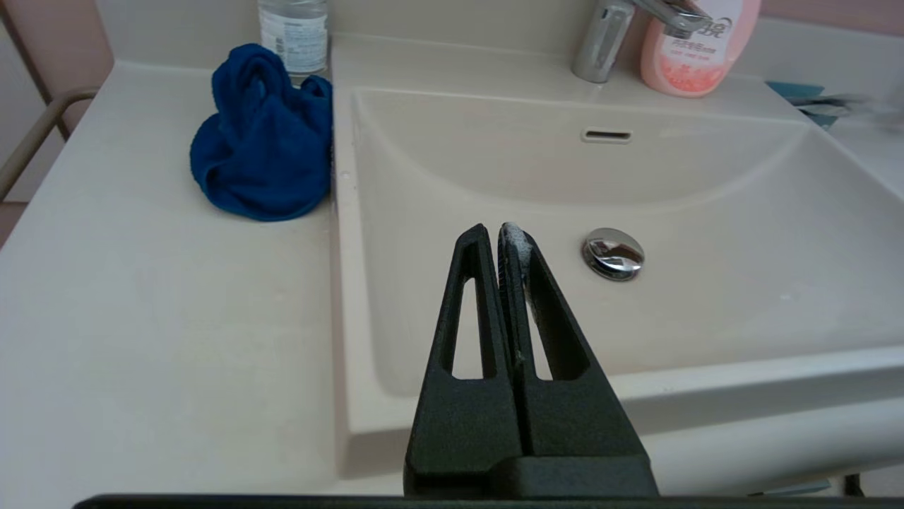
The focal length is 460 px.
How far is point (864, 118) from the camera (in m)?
0.71
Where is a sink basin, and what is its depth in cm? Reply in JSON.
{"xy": [706, 233], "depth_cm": 54.8}
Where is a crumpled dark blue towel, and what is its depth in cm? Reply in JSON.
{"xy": [265, 144], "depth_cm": 36.2}
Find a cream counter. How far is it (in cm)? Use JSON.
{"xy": [163, 297], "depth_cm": 31.3}
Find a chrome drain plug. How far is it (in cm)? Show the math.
Position in the image: (614, 254)
Edge pixels: (586, 236), (639, 272)
Apparent span = sqrt((639 - 586)^2 + (272 - 236)^2) = 64 px
Physical span: about 6.8 cm
Depth = focal length * physical span / apparent span = 460 * 6.8 / 64 = 48.9 cm
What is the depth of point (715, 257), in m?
0.53
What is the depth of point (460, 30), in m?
0.53
